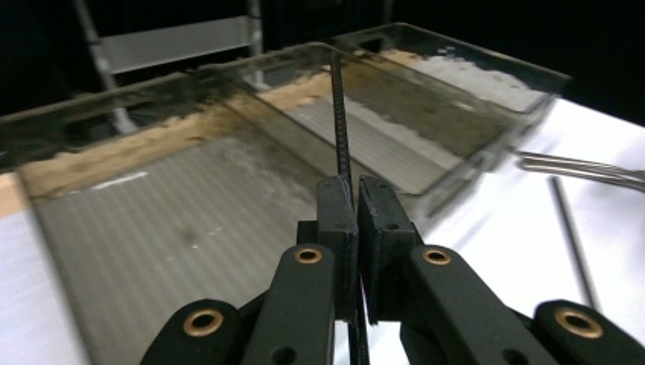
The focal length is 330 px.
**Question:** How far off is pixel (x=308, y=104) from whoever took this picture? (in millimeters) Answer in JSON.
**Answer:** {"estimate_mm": 451}

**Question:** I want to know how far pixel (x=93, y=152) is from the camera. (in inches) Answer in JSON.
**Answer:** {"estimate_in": 12.3}

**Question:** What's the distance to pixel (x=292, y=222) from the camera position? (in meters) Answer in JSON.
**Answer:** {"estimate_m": 0.288}

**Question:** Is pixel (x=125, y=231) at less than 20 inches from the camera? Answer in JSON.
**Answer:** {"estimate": true}

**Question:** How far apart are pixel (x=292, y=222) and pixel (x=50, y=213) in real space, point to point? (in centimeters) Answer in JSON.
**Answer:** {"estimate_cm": 21.1}

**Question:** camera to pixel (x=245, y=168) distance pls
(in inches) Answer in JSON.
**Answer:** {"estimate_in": 12.6}

